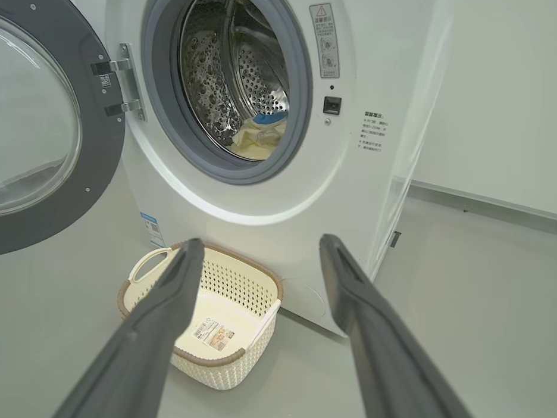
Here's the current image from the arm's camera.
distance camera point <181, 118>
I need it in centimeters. Roughly 58.2cm.
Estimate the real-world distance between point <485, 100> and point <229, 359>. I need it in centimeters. Roughly 92.1cm.
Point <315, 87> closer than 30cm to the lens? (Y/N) N.
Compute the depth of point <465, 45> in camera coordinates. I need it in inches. Roughly 31.0in.
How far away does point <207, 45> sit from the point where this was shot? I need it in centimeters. Roughly 66.9cm.
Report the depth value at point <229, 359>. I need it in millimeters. Roughly 429mm.
